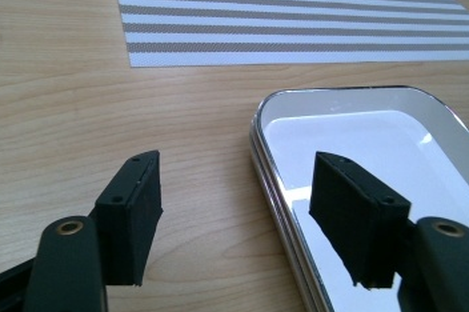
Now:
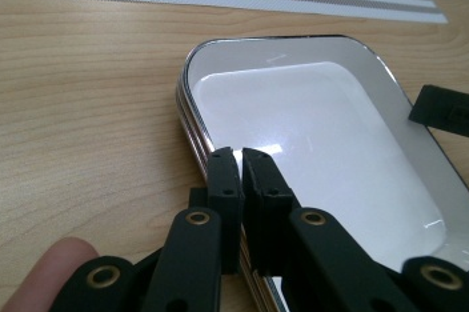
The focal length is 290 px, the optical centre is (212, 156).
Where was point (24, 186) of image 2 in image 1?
hidden
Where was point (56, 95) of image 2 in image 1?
[150, 144]
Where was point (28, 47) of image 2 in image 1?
[129, 108]
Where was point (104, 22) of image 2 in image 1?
[184, 84]
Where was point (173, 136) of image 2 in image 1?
[243, 178]
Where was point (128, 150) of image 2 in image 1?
[206, 189]
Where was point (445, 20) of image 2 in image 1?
out of view
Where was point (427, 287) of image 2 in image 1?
on the gripper
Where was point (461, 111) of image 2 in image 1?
out of view
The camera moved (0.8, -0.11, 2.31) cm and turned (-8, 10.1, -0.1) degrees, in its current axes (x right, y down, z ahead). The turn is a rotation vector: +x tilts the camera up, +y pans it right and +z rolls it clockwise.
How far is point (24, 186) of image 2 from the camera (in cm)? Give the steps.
Match in image 1: hidden, so can't triangulate
Depth ≈ 11.6 cm
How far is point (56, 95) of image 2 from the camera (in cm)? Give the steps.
Match in image 1: (150, 144)
Lens distortion: small
Corrected for the turn = (150, 144) rotated by (8, -10.1, 0.1) degrees = (92, 101)
Disparity in x = 92 − 56 = 36 px
Pixels from centre = 92 − 212 = -120 px
Depth = (focal length × move right − pixels from centre × move ahead) ÷ disparity = (290 × 0.8 − (-120) × 2.31) ÷ 36 = (232 − (-277.2)) ÷ 36 = 509.2 ÷ 36 = 14.1 cm
